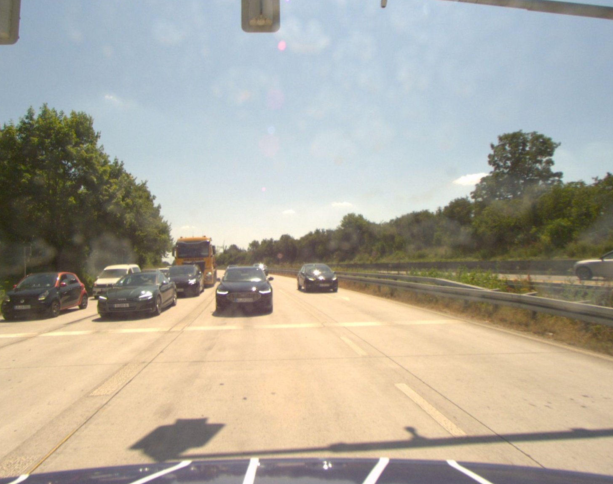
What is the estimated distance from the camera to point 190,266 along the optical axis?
20.3 metres

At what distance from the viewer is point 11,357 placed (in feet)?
22.2

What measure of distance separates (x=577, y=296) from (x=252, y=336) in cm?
665

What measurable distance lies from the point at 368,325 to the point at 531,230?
31.4 m

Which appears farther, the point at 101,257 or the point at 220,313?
the point at 101,257

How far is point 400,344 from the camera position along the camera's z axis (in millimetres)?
7861

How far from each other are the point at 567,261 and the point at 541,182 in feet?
56.8

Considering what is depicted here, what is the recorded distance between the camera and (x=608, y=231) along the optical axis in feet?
97.9

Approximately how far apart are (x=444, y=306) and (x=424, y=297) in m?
3.10

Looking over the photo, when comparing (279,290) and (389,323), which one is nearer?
(389,323)

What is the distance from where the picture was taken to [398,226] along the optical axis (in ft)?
198

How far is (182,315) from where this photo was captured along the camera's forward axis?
12160mm

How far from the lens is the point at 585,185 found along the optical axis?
3261 centimetres

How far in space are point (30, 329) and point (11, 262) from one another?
13.0 meters

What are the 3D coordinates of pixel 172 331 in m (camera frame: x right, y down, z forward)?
(-3.52, 2.30, 9.35)

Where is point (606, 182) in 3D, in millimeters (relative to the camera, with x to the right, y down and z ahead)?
(20682, -4038, 30651)

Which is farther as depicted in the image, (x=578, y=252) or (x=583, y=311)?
(x=578, y=252)

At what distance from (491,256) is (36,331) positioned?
36.7 metres

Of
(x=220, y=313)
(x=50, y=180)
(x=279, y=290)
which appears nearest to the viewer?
(x=220, y=313)

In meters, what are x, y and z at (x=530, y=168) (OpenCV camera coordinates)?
(21.73, -7.12, 42.44)

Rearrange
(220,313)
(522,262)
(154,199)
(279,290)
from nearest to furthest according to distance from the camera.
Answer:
(220,313) → (279,290) → (522,262) → (154,199)

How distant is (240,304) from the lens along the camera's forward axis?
11.1 m

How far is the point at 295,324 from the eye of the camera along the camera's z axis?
10.2 metres
